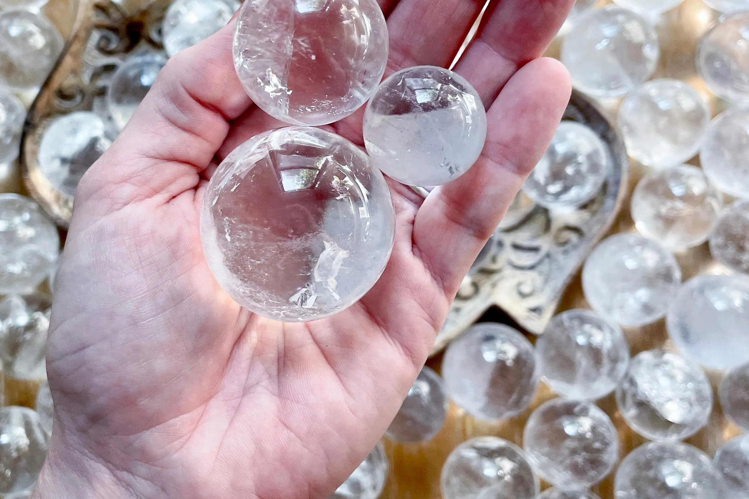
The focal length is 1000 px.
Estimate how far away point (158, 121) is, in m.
0.260
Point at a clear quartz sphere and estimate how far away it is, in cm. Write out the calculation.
Position in the image: (297, 223)
Opposite edges: (216, 279), (376, 169)
Apparent size = √((376 - 216)² + (279 - 169)²) = 194 px
True size ≈ 4.6 cm
Distance = focal length × true size / apparent size = 1000 × 4.6 / 194 = 23.7 cm
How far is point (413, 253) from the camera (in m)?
0.266
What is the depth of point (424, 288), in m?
0.264
